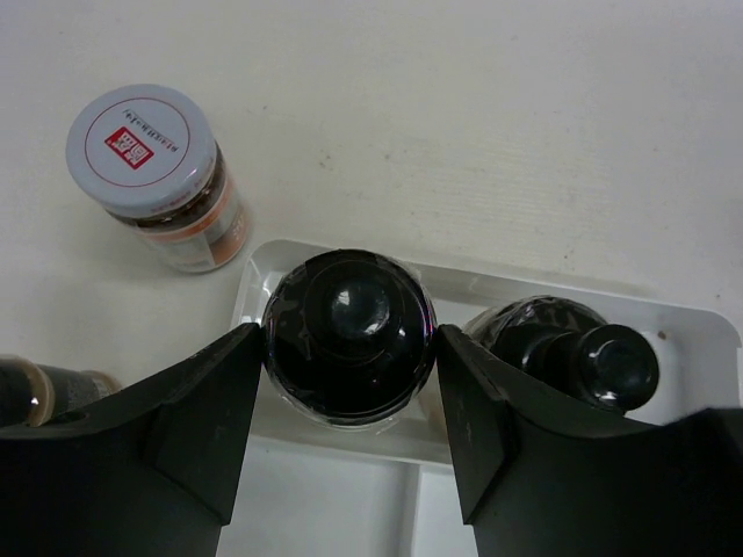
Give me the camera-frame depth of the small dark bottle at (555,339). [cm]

~14.8 centimeters.

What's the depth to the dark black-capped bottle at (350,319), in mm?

~123 millimeters.

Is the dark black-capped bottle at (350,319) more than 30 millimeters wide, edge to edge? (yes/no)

Yes.

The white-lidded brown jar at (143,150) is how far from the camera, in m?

~0.194 meters.

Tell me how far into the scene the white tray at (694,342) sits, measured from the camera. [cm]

~26.6 centimeters.

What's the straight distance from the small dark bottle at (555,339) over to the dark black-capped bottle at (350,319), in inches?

~2.8 inches.

